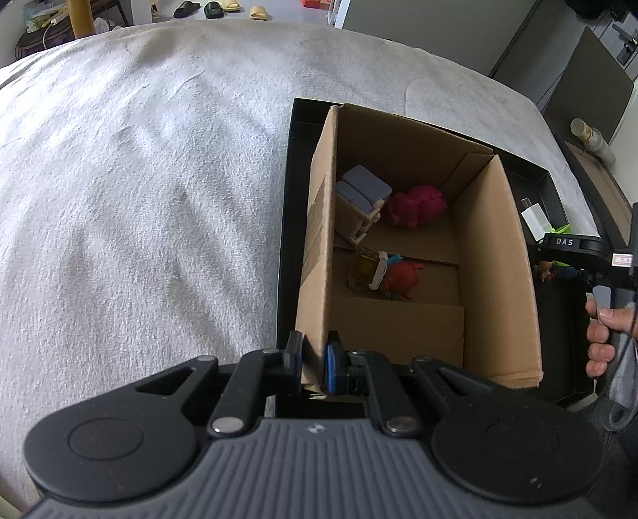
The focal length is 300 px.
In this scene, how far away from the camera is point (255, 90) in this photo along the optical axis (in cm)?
35.0

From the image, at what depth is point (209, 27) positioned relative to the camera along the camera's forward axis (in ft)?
1.38

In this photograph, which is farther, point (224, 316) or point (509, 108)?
point (509, 108)

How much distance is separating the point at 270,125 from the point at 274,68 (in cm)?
14.8

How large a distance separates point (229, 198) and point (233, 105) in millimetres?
158

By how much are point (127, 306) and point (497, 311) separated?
0.999 ft

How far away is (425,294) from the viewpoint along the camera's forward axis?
10.03 inches

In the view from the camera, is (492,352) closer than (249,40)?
Yes

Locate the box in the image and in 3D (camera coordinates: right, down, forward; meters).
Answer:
(499, 256), at (0.150, -0.009, 0.210)

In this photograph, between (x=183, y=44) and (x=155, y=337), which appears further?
(x=183, y=44)

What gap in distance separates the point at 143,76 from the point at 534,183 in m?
0.66

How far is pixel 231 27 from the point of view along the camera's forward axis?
42.5cm

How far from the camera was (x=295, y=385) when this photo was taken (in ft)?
0.33

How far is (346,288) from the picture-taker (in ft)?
0.79

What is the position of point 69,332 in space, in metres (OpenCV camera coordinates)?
(-0.220, 0.058, 0.194)

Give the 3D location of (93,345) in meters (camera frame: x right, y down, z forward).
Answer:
(-0.190, 0.067, 0.197)

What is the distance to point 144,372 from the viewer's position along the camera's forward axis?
0.654ft

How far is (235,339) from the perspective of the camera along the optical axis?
0.723ft
